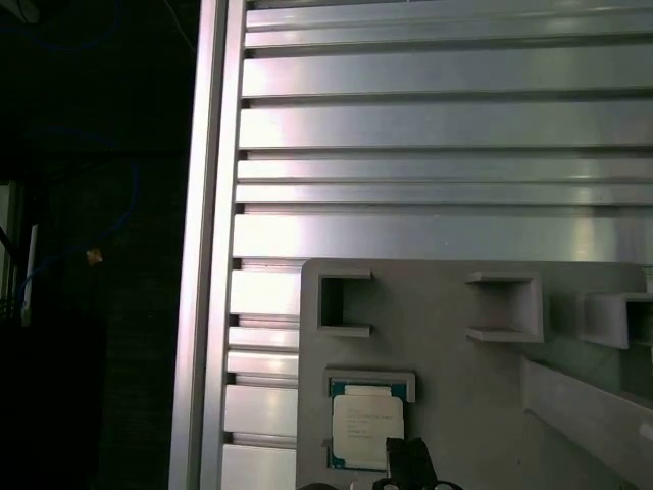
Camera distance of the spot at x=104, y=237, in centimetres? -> 117 centimetres
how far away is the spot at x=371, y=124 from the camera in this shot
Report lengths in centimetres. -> 28 centimetres
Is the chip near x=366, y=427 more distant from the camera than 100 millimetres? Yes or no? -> Yes
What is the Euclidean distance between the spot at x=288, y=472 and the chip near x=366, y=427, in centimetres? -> 7 centimetres
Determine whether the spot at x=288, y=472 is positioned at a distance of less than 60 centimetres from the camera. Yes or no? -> Yes
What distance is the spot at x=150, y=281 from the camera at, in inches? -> 45 inches
